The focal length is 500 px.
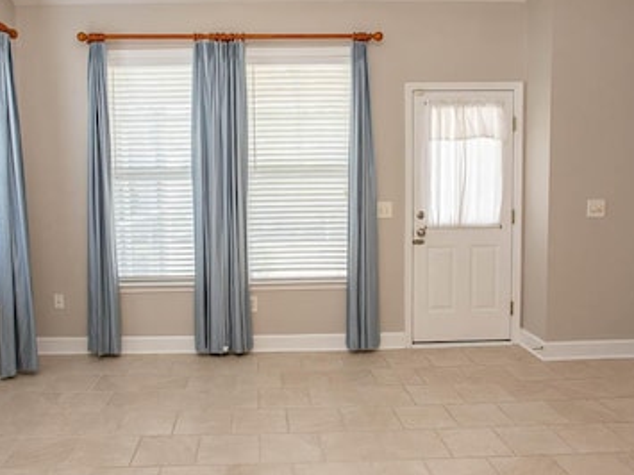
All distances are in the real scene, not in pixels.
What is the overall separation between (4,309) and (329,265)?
2.56m

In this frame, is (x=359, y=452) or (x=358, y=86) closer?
(x=359, y=452)

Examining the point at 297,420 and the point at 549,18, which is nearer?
the point at 297,420

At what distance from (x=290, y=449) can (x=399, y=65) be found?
3.09 meters

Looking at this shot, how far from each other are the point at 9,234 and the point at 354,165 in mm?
2706

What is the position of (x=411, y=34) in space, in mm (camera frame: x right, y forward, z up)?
(776, 4225, 1704)

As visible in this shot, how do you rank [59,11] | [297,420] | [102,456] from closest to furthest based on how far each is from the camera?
[102,456], [297,420], [59,11]

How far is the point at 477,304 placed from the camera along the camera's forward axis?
4.56 metres

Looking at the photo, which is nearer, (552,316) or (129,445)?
(129,445)

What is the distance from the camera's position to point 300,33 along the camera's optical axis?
4087 mm

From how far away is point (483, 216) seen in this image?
449 centimetres

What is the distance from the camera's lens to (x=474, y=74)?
4333mm

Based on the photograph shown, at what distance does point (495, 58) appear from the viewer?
4.34 metres

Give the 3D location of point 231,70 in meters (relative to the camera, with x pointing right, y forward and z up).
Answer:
(-0.71, 3.98, 1.36)

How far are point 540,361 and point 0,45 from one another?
4781 mm

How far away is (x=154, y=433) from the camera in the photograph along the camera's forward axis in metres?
2.93

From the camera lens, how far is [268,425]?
10.0 ft

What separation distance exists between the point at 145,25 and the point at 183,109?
744 mm

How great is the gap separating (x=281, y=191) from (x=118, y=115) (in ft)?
4.96

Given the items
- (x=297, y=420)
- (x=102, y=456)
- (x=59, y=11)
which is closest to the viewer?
(x=102, y=456)

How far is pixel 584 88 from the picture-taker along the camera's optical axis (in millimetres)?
4079

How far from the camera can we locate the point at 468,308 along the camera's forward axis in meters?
4.55

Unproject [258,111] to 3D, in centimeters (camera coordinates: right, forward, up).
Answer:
(-51, 415, 106)
